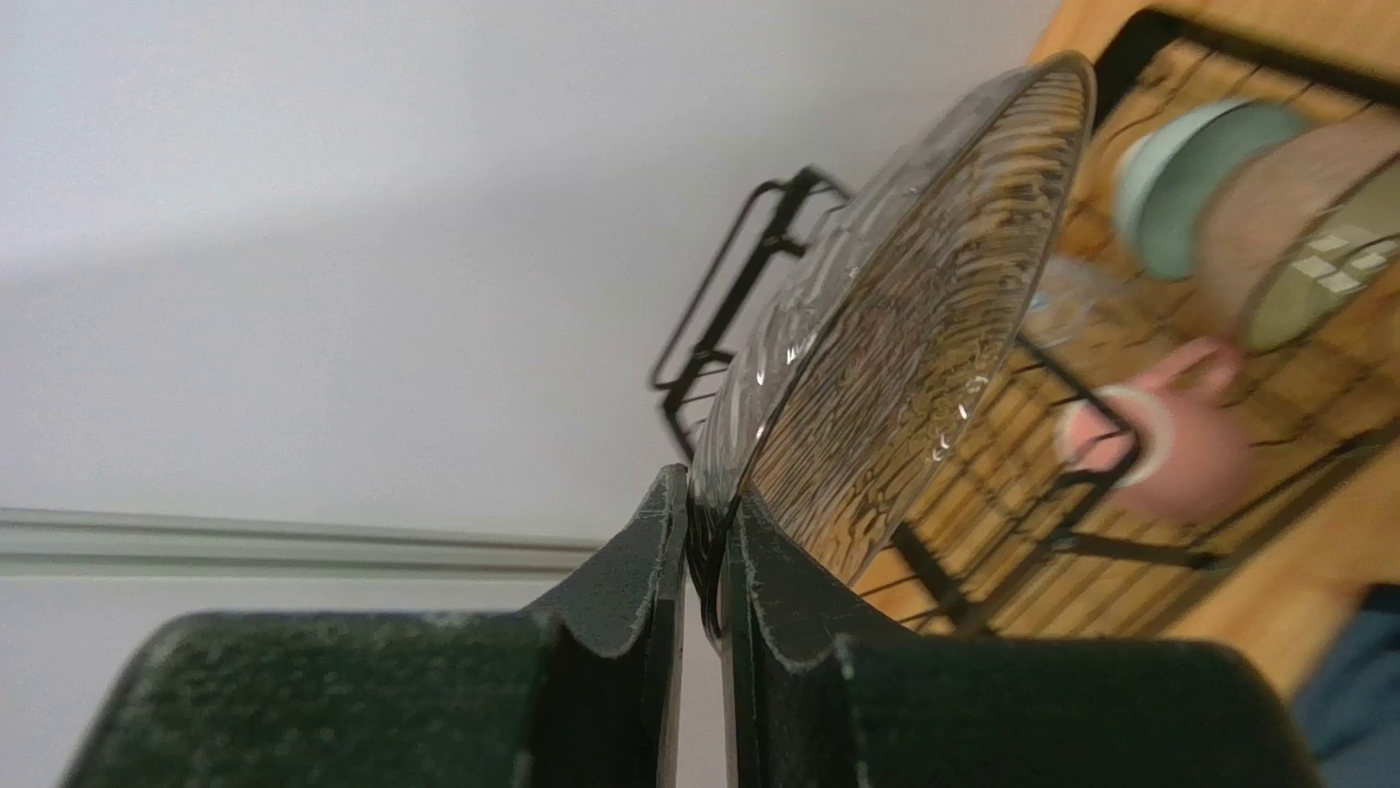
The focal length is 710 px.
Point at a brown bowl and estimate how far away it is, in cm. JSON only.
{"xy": [1281, 195], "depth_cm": 34.0}
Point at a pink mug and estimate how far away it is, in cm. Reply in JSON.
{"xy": [1188, 474], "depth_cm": 37.1}
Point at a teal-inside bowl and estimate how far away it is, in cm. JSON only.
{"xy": [1261, 124], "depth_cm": 39.2}
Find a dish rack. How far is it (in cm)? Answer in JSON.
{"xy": [1319, 417], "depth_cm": 41.7}
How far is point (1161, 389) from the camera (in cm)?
38.3
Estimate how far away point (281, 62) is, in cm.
39.3
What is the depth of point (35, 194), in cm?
37.6
